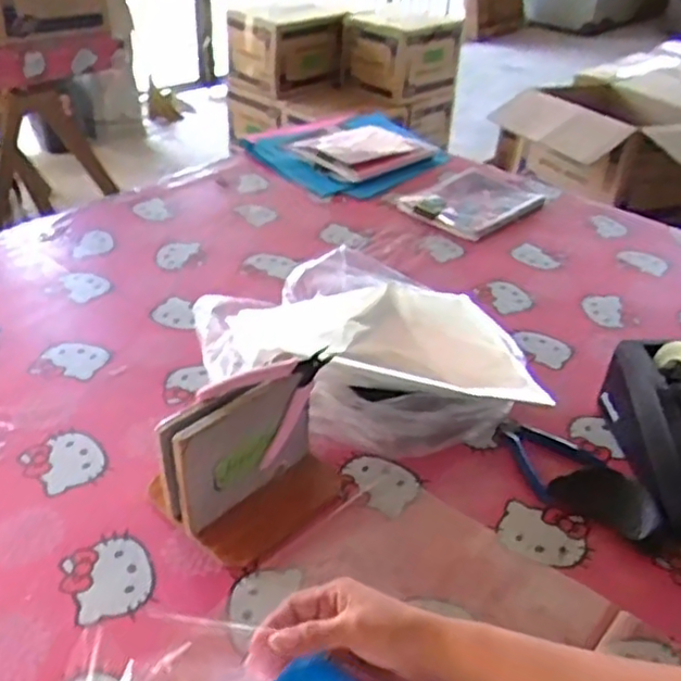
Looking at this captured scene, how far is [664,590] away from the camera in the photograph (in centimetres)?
61.2

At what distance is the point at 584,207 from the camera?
4.043ft

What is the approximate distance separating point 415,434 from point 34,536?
1.205 ft

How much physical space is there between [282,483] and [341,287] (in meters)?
0.293

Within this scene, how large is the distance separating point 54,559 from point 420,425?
0.362 metres

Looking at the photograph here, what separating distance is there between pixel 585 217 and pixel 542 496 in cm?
65.8

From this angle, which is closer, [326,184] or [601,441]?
[601,441]

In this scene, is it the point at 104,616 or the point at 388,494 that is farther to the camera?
the point at 388,494

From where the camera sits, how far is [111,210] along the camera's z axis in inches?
44.75

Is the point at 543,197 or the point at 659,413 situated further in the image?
the point at 543,197

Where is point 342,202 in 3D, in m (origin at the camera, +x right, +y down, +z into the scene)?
(0.003, -0.231, 1.229)

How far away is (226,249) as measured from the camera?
107.2cm

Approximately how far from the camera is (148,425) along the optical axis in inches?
29.38

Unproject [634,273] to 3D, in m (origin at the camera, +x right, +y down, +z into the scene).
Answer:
(0.435, -0.099, 1.084)

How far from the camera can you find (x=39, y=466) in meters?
0.692

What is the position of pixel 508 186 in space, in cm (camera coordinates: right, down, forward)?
(29.6, -27.1, 129.5)

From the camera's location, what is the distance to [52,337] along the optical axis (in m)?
0.873

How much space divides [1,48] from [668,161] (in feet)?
5.639

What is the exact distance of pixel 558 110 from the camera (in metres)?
2.057

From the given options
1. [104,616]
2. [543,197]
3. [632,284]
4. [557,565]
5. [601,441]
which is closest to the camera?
[104,616]

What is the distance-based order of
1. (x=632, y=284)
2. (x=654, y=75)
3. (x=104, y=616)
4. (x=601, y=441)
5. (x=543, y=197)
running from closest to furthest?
(x=104, y=616), (x=601, y=441), (x=632, y=284), (x=543, y=197), (x=654, y=75)

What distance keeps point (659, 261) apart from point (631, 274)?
0.075m

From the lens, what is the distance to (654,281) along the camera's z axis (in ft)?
3.506
